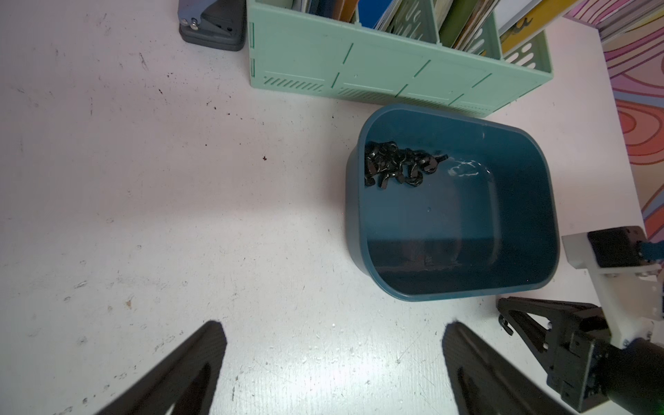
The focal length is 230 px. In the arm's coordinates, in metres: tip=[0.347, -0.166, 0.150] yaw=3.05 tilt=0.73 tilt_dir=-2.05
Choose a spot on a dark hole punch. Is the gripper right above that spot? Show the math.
Dark hole punch: at (211, 25)
Spot straight below the gripper: (287, 288)
Offset right in the picture ≈ -0.082 m
Offset up in the picture ≈ 0.228 m
Picture right, in the arm's axes = (cos(yaw), sin(yaw)) = (cos(3.05), sin(3.05)) = (-0.996, 0.091)
Picture up, in the arm's axes = (-sin(yaw), cos(yaw)) = (-0.091, -0.996)
Move = offset right × picture right + offset up × picture up = -0.082 × (-0.996, 0.091) + 0.228 × (-0.091, -0.996) = (0.061, -0.235) m
New position = tip + move = (0.347, -0.166) + (0.061, -0.235) = (0.408, -0.401) m
Distance to move = √(0.061² + (-0.235)²) = 0.243 m
Lined up (within 0.02 m)? 0.243 ≥ 0.02, so no
